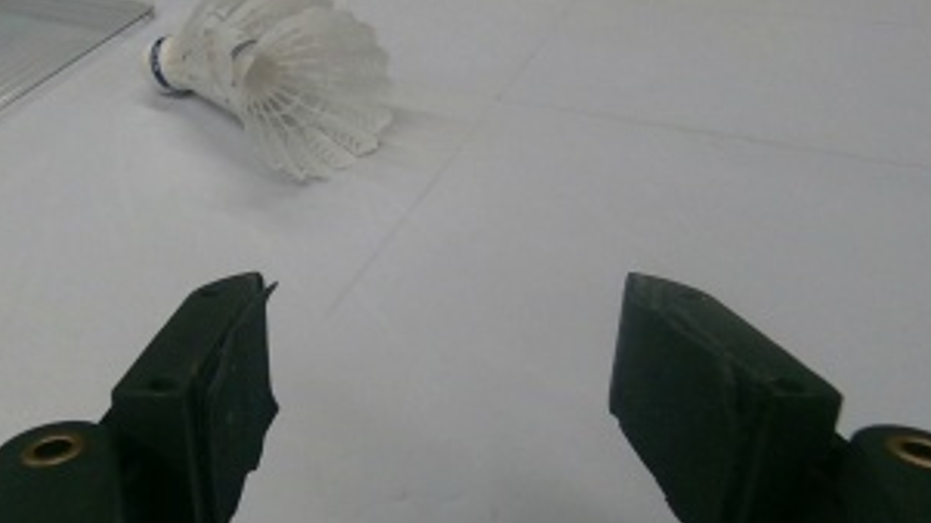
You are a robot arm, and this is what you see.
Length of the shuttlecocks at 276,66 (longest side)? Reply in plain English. I'd say 95 millimeters.
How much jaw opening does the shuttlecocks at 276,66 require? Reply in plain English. Probably around 59 millimeters.
